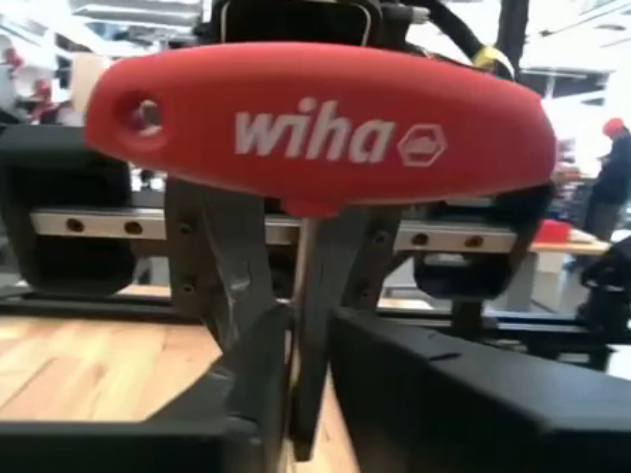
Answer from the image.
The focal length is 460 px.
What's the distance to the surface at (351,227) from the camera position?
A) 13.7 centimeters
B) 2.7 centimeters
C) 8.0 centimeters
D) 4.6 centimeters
A
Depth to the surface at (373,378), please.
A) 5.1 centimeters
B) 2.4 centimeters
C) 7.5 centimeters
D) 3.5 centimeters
C
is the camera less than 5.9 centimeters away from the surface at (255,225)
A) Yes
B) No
B
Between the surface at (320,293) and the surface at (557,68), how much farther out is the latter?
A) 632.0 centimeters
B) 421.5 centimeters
B
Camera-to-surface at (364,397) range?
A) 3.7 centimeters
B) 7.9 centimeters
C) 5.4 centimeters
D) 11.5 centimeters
B
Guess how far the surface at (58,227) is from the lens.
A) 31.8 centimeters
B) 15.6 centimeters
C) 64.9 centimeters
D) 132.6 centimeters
B
